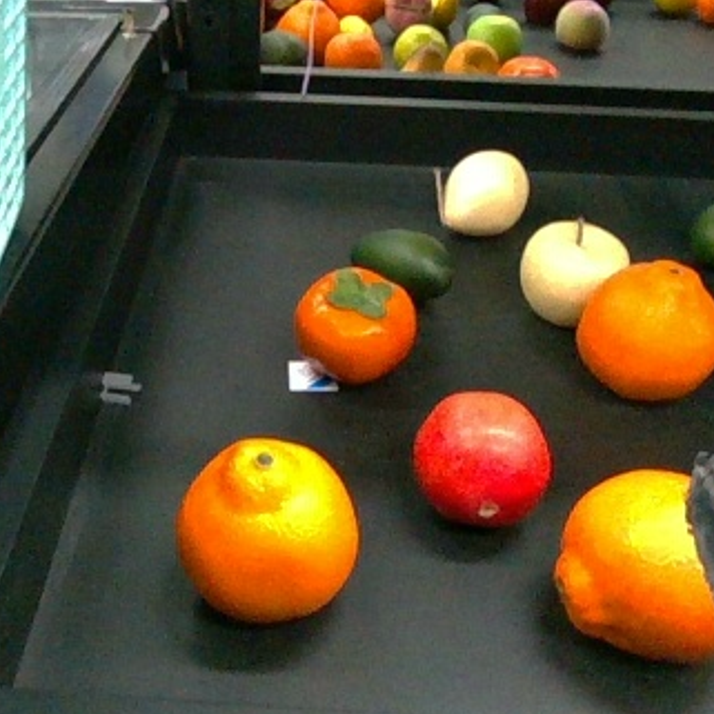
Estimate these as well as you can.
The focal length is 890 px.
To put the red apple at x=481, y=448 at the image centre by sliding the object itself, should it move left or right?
left
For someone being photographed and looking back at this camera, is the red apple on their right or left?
left
